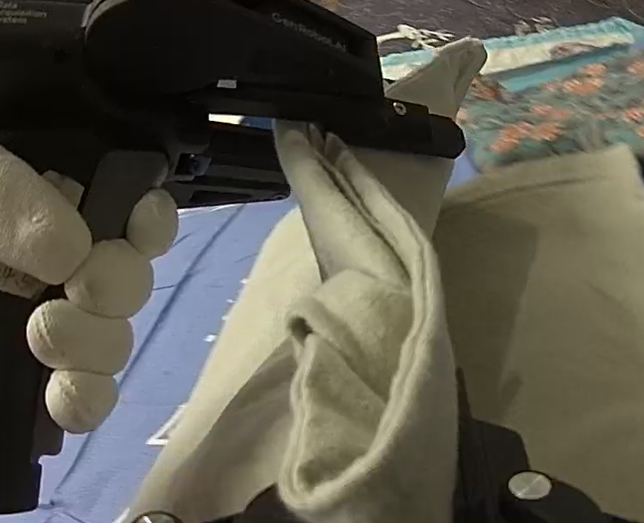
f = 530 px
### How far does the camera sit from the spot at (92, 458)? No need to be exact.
0.27 metres

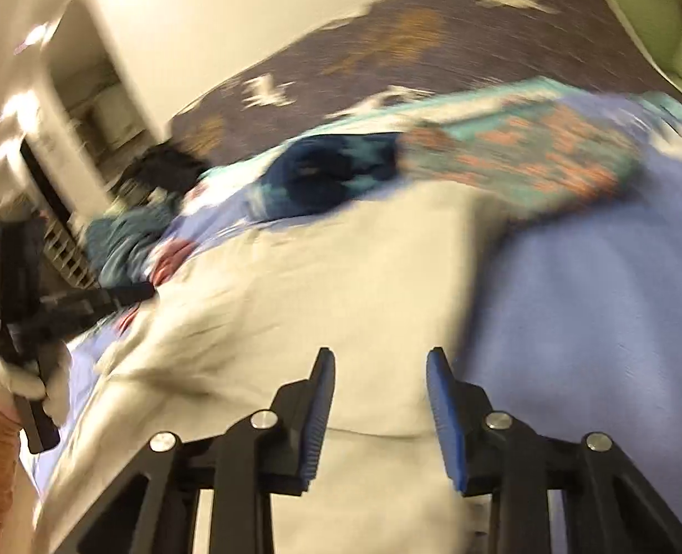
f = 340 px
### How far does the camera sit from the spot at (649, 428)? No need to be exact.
0.09 metres

